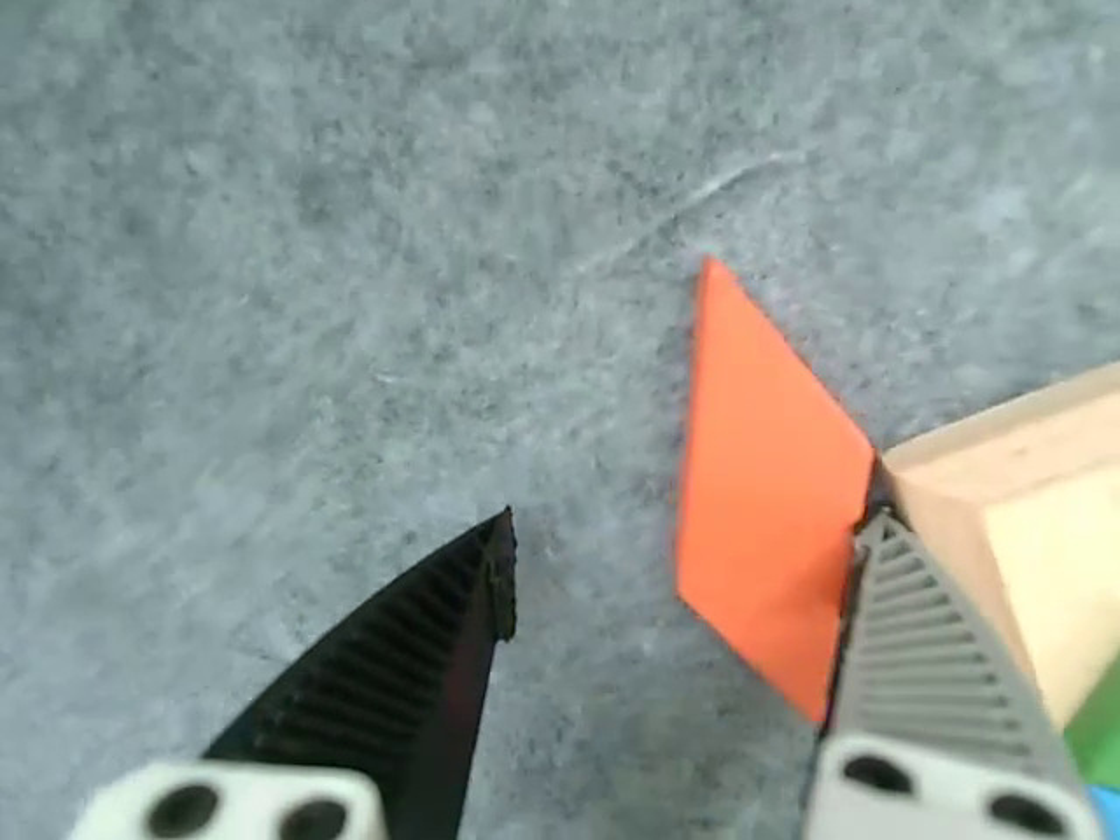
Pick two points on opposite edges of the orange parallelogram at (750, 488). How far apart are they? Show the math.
True size: about 2.6 cm
Edge pixels: (679, 482), (867, 499)
Size in pixels = sqrt((867 - 679)^2 + (499 - 482)^2) = 189 px
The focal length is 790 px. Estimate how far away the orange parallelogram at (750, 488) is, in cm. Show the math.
Depth = focal length * true size / size in pixels = 790 * 2.6 / 189 = 10.9 cm
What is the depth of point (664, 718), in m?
0.14
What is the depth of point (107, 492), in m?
0.13
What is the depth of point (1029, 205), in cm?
10.5
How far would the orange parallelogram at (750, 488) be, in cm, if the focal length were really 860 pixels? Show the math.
Depth = focal length * true size / size in pixels = 860 * 2.6 / 189 = 11.8 cm
